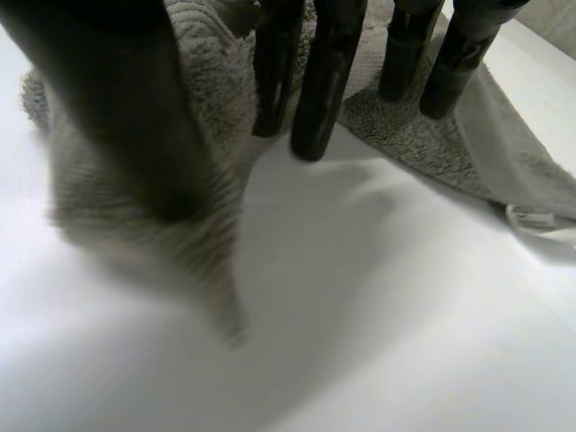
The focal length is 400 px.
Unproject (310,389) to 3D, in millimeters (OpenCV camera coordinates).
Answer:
(7, 55, 128)

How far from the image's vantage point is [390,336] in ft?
0.49

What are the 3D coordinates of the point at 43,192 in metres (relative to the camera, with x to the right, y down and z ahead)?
(-0.091, -0.009, 0.145)

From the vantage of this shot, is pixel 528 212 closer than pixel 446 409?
No

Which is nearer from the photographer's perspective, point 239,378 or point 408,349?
point 239,378

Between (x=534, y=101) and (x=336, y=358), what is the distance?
372 mm

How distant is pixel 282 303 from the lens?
0.14 metres

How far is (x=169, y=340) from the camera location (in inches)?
4.90

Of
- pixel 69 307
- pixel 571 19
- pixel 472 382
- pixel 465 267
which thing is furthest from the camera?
pixel 571 19

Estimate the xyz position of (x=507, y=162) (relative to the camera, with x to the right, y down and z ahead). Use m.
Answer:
(0.122, -0.030, 0.221)

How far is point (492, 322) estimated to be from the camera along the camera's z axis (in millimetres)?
172

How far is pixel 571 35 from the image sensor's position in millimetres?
599

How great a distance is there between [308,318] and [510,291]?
0.349 feet

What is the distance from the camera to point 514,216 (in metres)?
0.22

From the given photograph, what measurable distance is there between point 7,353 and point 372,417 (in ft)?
0.36

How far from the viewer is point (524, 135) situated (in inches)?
11.54

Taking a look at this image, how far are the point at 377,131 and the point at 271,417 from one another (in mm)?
163

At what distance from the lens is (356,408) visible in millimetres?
129

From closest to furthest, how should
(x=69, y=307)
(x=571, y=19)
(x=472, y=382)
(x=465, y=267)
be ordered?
1. (x=69, y=307)
2. (x=472, y=382)
3. (x=465, y=267)
4. (x=571, y=19)

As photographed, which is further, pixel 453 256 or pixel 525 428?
pixel 453 256

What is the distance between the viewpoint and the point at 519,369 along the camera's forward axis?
16.0 cm

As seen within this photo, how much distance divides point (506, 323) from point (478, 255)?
0.119 ft

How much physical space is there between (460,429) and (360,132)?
154 millimetres
